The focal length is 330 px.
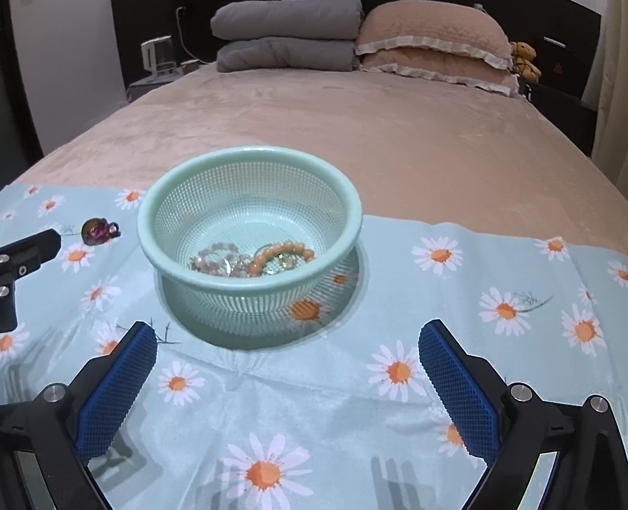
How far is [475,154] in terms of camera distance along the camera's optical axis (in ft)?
1.79

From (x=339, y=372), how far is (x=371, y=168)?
1.108ft

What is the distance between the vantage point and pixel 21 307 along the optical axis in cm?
26.1

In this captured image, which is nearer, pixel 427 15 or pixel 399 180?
pixel 399 180

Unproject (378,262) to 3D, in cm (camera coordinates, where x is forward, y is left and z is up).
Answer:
(33.6, -6.7, -0.8)

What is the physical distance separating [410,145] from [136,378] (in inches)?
23.13

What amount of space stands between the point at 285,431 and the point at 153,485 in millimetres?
107

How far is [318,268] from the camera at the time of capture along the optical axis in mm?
236

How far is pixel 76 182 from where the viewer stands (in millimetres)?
481

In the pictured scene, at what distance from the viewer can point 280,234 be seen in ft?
1.21

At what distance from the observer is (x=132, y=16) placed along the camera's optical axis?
1424 millimetres

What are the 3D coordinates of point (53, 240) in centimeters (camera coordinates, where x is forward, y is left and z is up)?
(13.9, 14.4, 0.6)

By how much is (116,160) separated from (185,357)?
491 millimetres

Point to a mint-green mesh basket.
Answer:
[250,291]

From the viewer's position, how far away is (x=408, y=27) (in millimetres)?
1009

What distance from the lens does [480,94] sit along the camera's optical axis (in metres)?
0.95

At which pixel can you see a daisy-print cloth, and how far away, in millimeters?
(337, 400), 232 millimeters

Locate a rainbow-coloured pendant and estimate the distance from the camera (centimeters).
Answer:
[99,230], 35.6 centimeters

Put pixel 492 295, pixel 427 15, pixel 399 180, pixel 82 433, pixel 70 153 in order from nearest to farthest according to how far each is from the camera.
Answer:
pixel 82 433, pixel 492 295, pixel 399 180, pixel 70 153, pixel 427 15

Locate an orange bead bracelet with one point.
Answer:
[282,253]

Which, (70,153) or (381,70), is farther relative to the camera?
(381,70)
